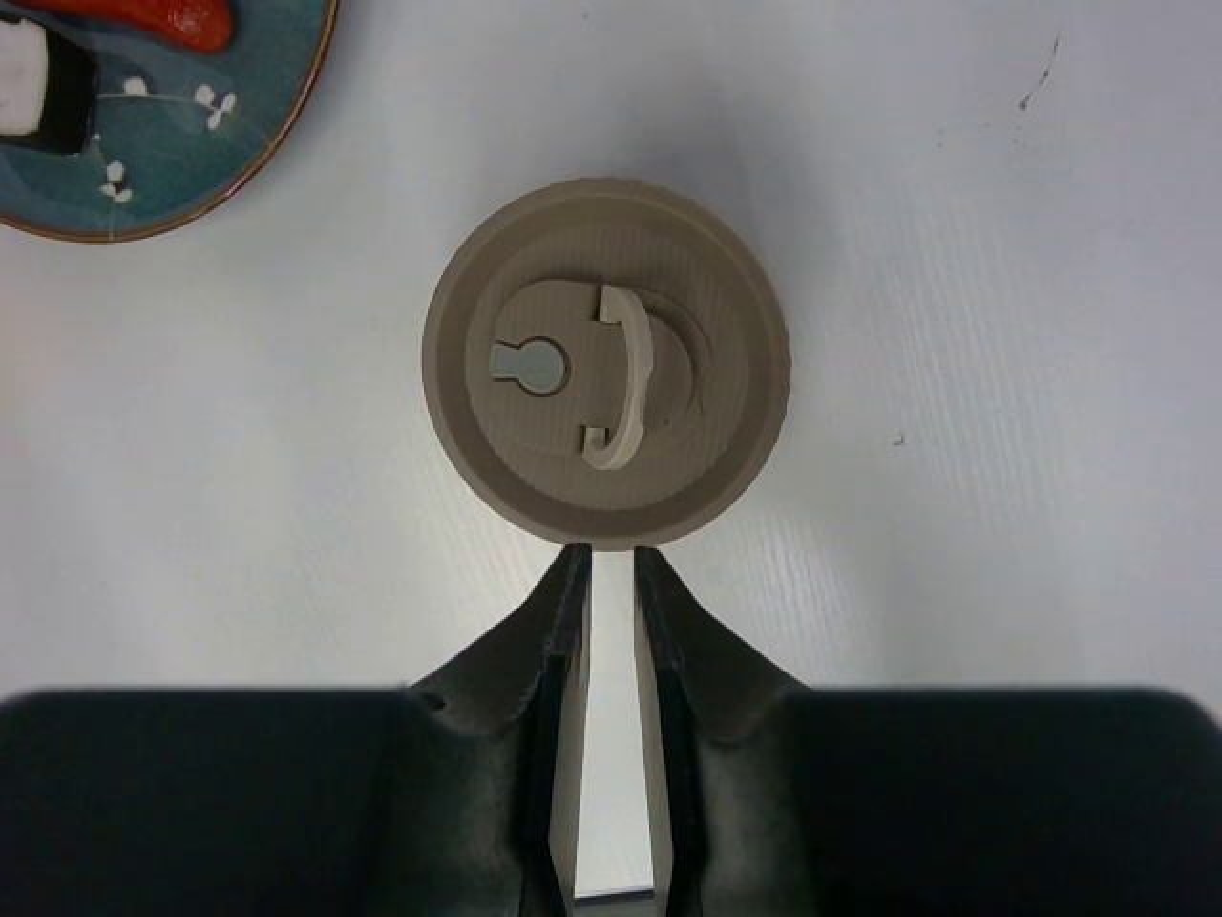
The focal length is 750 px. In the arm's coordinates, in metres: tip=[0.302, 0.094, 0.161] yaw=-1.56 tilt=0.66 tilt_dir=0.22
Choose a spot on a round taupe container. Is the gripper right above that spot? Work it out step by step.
Round taupe container: at (608, 342)
Spot straight below the gripper: (659, 460)
Offset right in the image ≈ -0.016 m
Offset up in the image ≈ 0.037 m
Image right, in the arm's axes = (cos(yaw), sin(yaw)) = (cos(-1.56), sin(-1.56)) = (0.011, -1.000)
Image up, in the arm's axes = (-sin(yaw), cos(yaw)) = (1.000, 0.011)
Move = offset right × image right + offset up × image up = -0.016 × (0.011, -1.000) + 0.037 × (1.000, 0.011) = (0.037, 0.016) m
Goal = tip + move = (0.302, 0.094) + (0.037, 0.016) = (0.339, 0.110) m
Distance to move = √(0.037² + 0.016²) = 0.040 m
Lined up (within 0.02 m)? 0.040 ≥ 0.02, so no
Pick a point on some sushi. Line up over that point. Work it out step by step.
Sushi: at (48, 75)
Spot straight below the gripper: (659, 460)
Offset right in the image ≈ -0.218 m
Offset up in the image ≈ 0.127 m
Image right, in the arm's axes = (cos(yaw), sin(yaw)) = (cos(-1.56), sin(-1.56)) = (0.011, -1.000)
Image up, in the arm's axes = (-sin(yaw), cos(yaw)) = (1.000, 0.011)
Move = offset right × image right + offset up × image up = -0.218 × (0.011, -1.000) + 0.127 × (1.000, 0.011) = (0.125, 0.219) m
Goal = tip + move = (0.302, 0.094) + (0.125, 0.219) = (0.427, 0.313) m
Distance to move = √(0.125² + 0.219²) = 0.252 m
Lined up already (within 0.02 m)? 0.252 ≥ 0.02, so no
